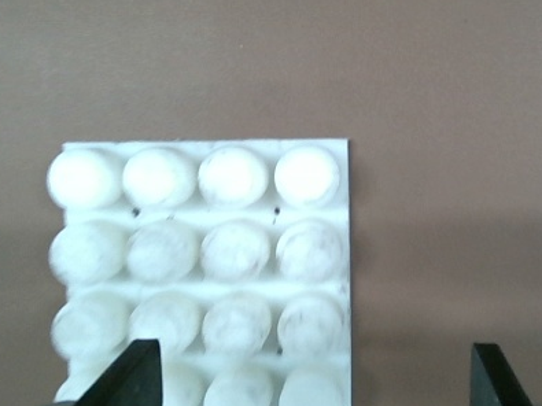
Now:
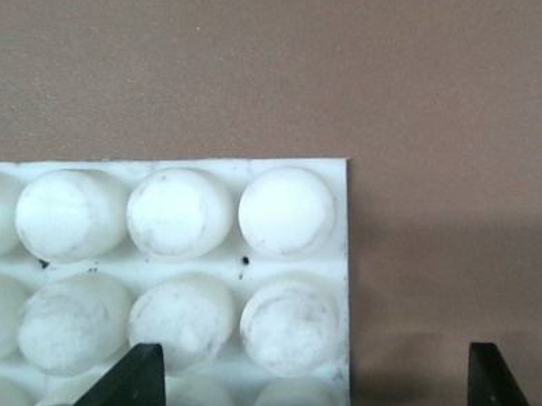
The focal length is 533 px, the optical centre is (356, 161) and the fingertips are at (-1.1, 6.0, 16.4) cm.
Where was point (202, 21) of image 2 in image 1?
[244, 41]
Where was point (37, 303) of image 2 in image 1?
[140, 237]
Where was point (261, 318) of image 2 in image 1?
[290, 247]
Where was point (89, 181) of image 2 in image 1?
[173, 155]
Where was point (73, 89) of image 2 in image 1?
[151, 90]
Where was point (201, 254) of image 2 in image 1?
[248, 204]
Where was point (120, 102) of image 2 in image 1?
[185, 98]
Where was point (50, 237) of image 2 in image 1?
[147, 193]
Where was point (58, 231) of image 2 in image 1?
[153, 189]
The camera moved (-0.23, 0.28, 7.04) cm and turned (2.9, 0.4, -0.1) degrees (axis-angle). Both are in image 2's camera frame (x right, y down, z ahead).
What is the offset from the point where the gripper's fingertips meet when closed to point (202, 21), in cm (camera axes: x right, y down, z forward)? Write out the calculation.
Match in image 1: (244, 41)
Lens distortion: small
Corrected for the turn = (244, 41) rotated by (-2.9, -0.4, 0.1) degrees = (241, 69)
Disparity in y = 69 - 21 = 48 px
Pixels from centre = 69 - 161 = -92 px
Depth = (focal length · move down - pixels from centre · move ahead) / disparity = (533 · 0.28 - (-92) · 7.04) / 48 = (149.24 - (-647.68)) / 48 = 796.92 / 48 = 16.6 cm
Right of the camera = (x - centre x) · depth / focal length = (202 - 356) · 16.6 / 533 = -4.8 cm
Down from the camera = (y - centre y) · depth / focal length = (21 - 161) · 16.6 / 533 = -4.4 cm
From the fingertips = (right, down, depth) - fingertips = (-4.8, -4.4, 16.6) - (-1.1, 6.0, 16.4) = (-3.7, -10.4, 0.2) cm
Between the fingers? no
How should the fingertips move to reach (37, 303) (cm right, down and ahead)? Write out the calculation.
Match in image 1: (140, 237)
Lens distortion: small
Corrected for the turn = (140, 237) rotated by (-2.9, -0.4, 0.1) degrees = (134, 265)
Disparity in x = 134 - 37 = 97 px
Pixels from centre = 134 - 356 = -222 px
Depth = (focal length · move right - pixels from centre · move ahead) / disparity = (533 · (-0.23) - (-222) · 7.04) / 97 = (-122.59 - (-1562.88)) / 97 = 1440.29 / 97 = 14.8 cm
Right of the camera ≈ -9.0 cm
Down from the camera ≈ 4.0 cm
From the fingertips = (right, down, depth) - fingertips = (-9.0, 4.0, 14.8) - (-1.1, 6.0, 16.4) = (-7.9, -2.0, -1.6) cm
Between the fingers? no
